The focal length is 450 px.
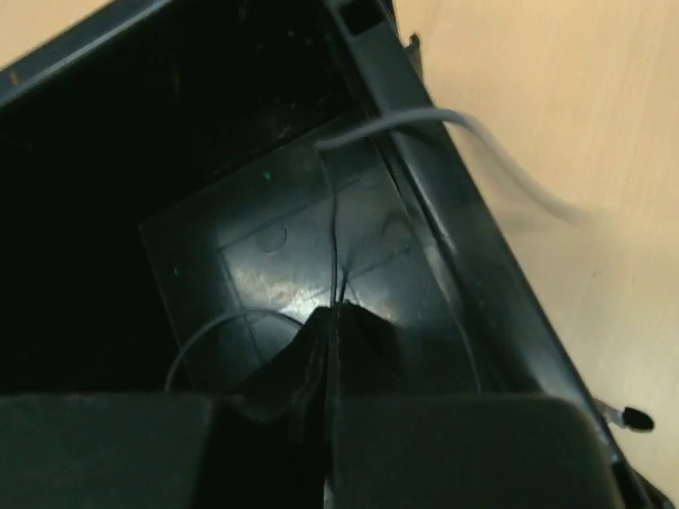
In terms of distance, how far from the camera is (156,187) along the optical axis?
15.7cm

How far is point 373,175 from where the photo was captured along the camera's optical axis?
154mm

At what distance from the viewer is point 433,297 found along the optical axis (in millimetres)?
149

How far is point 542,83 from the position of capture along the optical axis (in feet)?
0.492

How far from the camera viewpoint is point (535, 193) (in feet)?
0.482

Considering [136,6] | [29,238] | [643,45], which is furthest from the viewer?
[643,45]

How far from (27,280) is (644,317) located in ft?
0.590

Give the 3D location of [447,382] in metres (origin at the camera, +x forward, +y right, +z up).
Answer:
(0.146, 0.036, -0.042)

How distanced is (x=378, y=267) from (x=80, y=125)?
3.79 inches

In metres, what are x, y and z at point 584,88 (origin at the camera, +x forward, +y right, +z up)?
(0.146, 0.082, 0.056)

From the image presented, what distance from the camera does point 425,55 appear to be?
162mm

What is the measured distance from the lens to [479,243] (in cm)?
7.9

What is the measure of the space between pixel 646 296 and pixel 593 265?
0.71 inches

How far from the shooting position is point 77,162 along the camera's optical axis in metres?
0.127

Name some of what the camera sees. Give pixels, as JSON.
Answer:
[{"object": "pale blurred strand", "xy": [498, 153]}, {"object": "thin black wire", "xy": [333, 226]}]

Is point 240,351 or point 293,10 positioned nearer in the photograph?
point 293,10

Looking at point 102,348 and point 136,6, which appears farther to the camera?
point 102,348

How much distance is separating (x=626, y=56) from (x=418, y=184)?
11.4 centimetres
